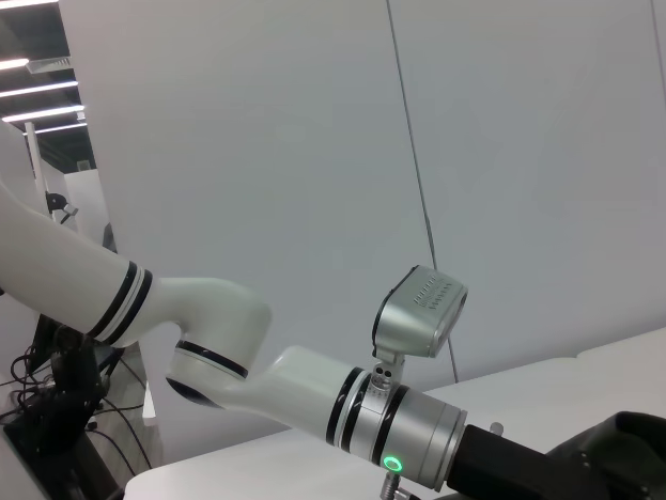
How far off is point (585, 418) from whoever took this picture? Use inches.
26.3 inches

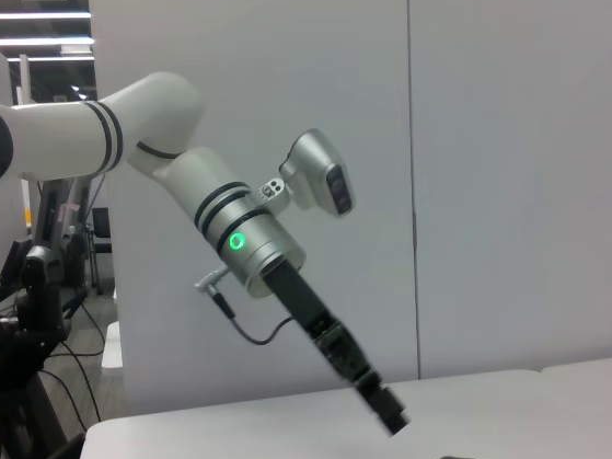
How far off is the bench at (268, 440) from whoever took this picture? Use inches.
28.4 inches

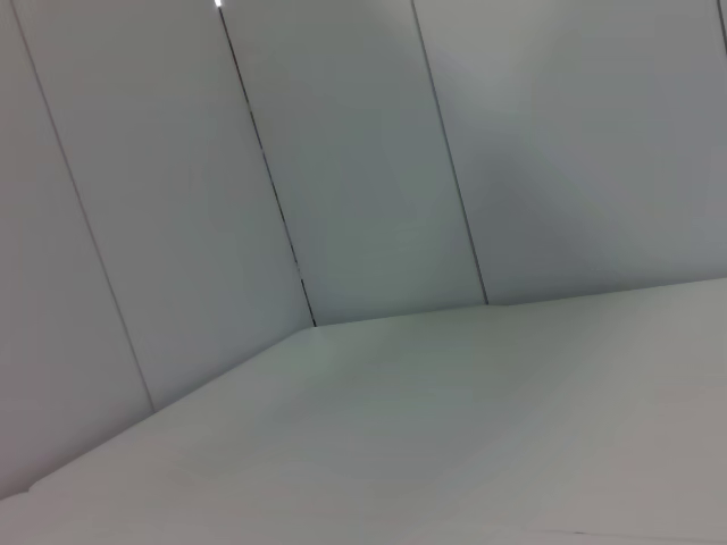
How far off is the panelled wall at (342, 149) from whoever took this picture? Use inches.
45.7 inches

